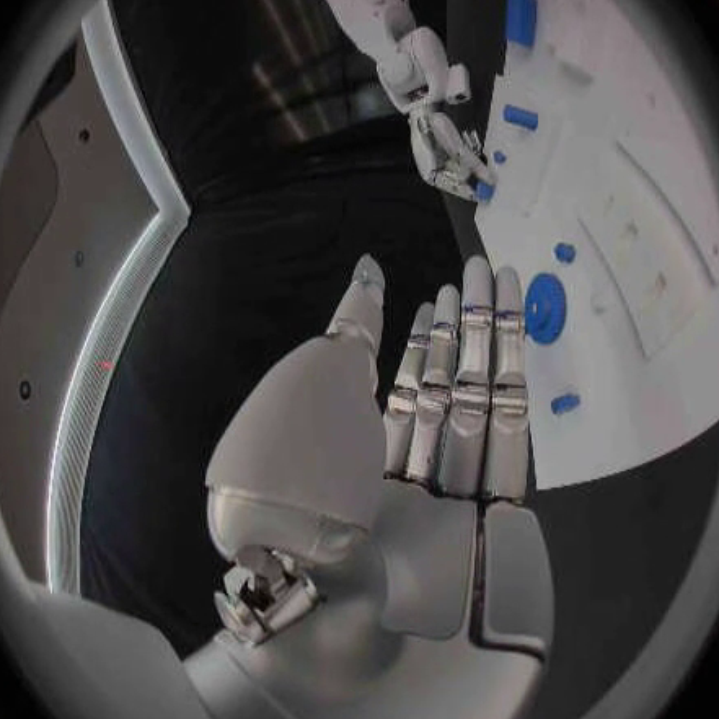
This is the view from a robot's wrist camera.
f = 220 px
- Are the camera and the point at (x=255, y=162) more than 73cm apart? Write 1 for yes and 0 for no.
- 1
- Is the point at (x=527, y=134) located more distant from the camera compared to the point at (x=304, y=188)? Write 1 for yes and 0 for no.
- 0
- distance from camera to the point at (x=494, y=119)? Reply in plain English.
- Depth: 20.5cm.
- Estimate the true distance between the point at (x=501, y=229) and the point at (x=251, y=170). Reply in plain English.
- roughly 163.2cm
- Tell me the distance between the camera and the point at (x=354, y=173). Reply in plain English.
- 120.4cm or so.
- Depth of the point at (x=251, y=170) from the viewer? Reply in plain English.
- Looks like 123.2cm.
- need distance the point at (x=527, y=134) to the point at (x=494, y=119)
Reply in plain English.
- I get 8.9cm.
